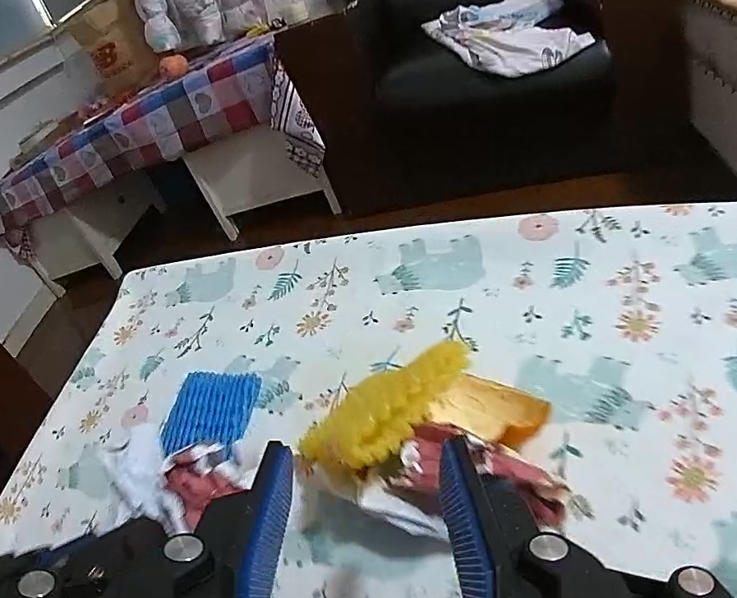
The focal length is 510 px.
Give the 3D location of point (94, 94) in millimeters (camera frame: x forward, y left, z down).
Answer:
(1529, 984, -752)

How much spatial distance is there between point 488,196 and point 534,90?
1.014 feet

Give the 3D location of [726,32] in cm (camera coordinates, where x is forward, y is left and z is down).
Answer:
(67.4, -67.0, -51.1)

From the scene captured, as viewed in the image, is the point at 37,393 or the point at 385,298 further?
the point at 37,393

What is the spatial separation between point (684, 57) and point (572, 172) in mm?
404

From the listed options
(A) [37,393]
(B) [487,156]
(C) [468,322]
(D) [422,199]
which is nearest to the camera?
(C) [468,322]

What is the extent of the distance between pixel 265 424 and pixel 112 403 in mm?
134

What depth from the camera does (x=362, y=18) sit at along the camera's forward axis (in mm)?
1068

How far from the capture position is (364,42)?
3.432ft

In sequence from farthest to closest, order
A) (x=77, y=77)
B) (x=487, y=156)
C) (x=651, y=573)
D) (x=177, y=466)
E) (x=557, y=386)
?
(x=77, y=77) > (x=487, y=156) > (x=557, y=386) > (x=177, y=466) > (x=651, y=573)

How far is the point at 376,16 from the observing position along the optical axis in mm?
1198

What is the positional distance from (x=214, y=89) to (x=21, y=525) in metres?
1.13

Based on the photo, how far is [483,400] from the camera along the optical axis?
7.53 inches

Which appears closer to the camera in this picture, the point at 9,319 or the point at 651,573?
the point at 651,573

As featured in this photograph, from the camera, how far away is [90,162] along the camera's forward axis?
4.298 ft

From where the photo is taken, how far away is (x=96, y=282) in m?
1.71

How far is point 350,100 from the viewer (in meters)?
1.09

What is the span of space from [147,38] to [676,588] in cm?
162.5

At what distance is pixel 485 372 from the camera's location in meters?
0.23

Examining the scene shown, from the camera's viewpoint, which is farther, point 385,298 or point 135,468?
point 385,298

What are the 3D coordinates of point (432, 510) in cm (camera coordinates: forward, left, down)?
(17.0, -2.3, 7.6)

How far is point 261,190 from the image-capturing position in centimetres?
138.2

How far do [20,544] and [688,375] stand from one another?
1.257ft
